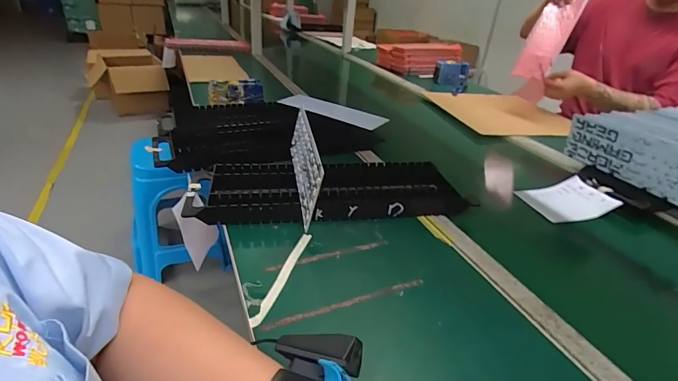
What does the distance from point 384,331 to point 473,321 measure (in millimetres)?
105

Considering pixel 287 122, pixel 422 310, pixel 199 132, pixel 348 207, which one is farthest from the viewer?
pixel 287 122

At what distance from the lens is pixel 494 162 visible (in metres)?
1.349

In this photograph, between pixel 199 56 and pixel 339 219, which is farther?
pixel 199 56

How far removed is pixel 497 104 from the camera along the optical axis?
1269 mm

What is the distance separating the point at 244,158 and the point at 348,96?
89.5 cm

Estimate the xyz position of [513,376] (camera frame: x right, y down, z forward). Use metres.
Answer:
(0.172, 0.183, 0.370)

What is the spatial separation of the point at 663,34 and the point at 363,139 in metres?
0.973

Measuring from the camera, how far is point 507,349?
1.297ft

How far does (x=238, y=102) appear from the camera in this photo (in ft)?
3.091

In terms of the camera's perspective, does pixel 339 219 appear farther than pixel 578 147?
No

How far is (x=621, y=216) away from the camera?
69.1 cm

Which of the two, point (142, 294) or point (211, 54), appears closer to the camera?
point (142, 294)

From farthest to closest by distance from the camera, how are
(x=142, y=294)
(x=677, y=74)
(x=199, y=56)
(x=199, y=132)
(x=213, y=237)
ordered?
(x=199, y=56), (x=677, y=74), (x=199, y=132), (x=213, y=237), (x=142, y=294)

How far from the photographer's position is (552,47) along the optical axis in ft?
3.458

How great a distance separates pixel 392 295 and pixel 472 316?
9.2 cm

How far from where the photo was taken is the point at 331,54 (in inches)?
75.39

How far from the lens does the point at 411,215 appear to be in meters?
0.602

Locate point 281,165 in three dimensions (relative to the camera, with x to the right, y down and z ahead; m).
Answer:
(-0.105, -0.046, 0.672)

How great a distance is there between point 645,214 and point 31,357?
0.856 metres

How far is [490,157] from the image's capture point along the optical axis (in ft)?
4.420

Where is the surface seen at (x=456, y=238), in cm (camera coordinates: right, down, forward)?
(17.4, 7.1, 55.7)

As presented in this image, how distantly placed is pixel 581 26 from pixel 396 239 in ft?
3.993
